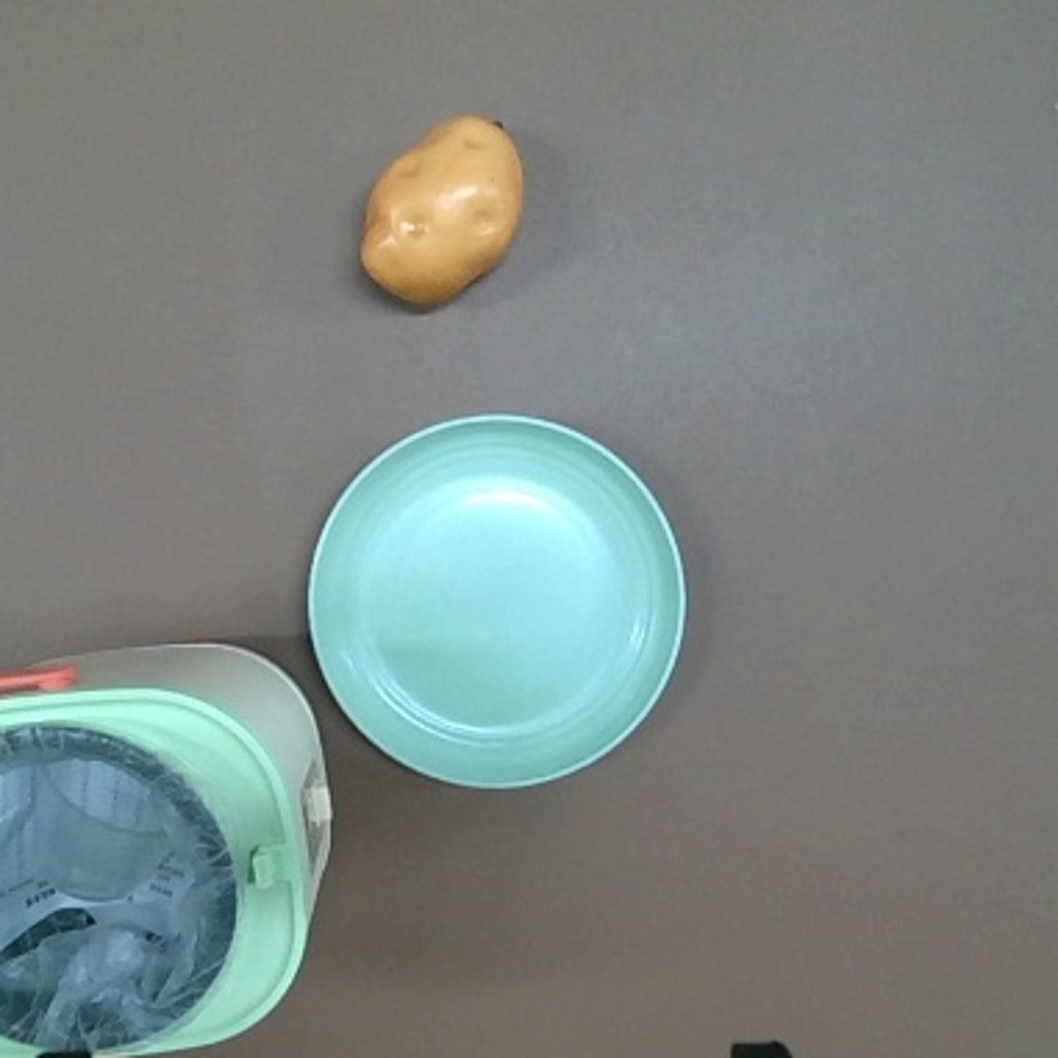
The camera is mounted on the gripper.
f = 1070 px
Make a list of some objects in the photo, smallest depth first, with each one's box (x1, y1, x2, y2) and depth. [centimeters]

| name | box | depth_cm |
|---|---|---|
| brown potato | [361, 117, 525, 305] | 50.5 |
| turquoise plate | [308, 417, 686, 789] | 59.2 |

